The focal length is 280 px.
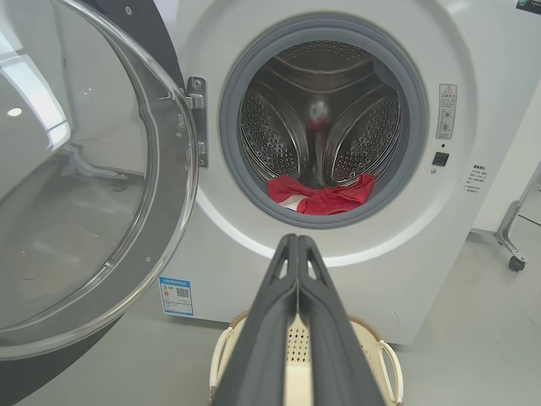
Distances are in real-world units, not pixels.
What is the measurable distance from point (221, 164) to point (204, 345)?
397mm

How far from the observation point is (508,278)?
2.958 feet

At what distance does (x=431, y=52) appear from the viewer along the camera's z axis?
361mm

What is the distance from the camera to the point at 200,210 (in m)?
0.499

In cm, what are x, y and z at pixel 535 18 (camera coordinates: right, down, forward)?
(33.5, -23.8, 31.1)

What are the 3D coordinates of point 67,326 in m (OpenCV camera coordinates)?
(-0.155, 0.095, 0.219)

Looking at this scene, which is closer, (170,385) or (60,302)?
(60,302)

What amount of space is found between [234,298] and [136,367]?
0.227 metres

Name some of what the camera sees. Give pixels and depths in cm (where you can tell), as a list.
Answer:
- cream basket (389, 360)
- white washing machine (448, 225): 44.5 cm

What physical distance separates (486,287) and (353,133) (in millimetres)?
707

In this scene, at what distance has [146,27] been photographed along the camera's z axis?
1.009ft

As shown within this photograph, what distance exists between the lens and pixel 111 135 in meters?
0.297

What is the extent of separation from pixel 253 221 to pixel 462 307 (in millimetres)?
711

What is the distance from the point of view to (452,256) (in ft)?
1.540

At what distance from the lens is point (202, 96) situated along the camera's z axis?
1.414 ft

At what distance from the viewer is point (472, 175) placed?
1.325 ft

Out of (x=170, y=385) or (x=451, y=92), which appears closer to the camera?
(x=451, y=92)

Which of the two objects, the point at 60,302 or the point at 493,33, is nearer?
the point at 60,302
